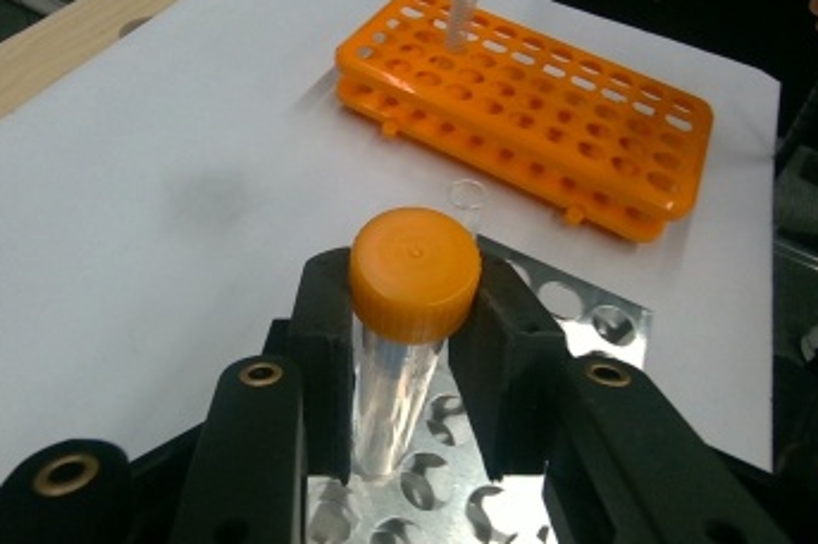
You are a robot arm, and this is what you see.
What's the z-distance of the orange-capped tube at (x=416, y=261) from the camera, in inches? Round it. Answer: Roughly 3 inches.
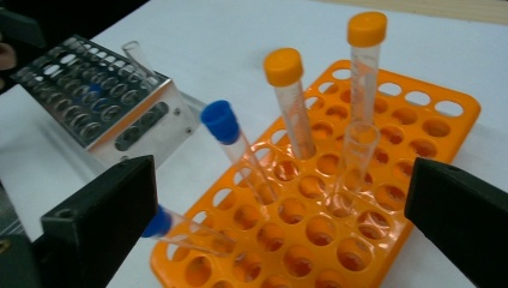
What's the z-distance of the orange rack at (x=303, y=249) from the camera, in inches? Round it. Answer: Roughly 6 inches.
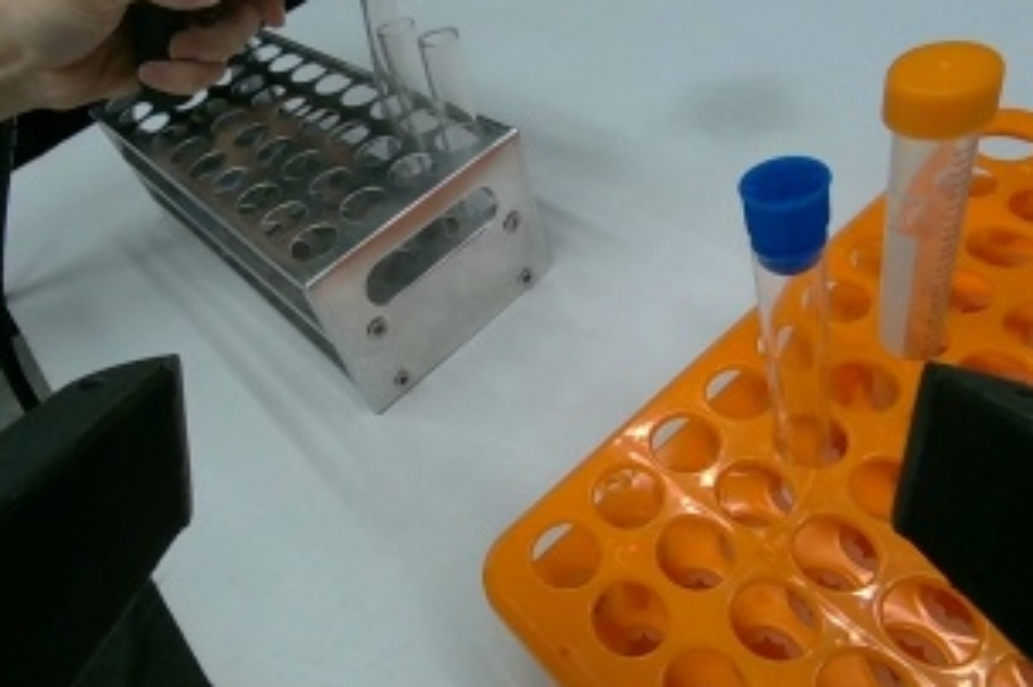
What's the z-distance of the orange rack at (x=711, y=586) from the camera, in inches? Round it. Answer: Roughly 7 inches.
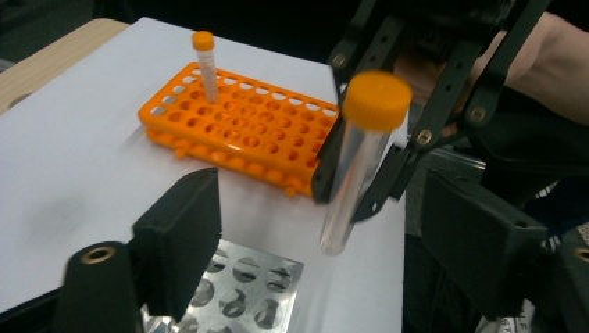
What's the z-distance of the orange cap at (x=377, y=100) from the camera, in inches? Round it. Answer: Roughly 4 inches.
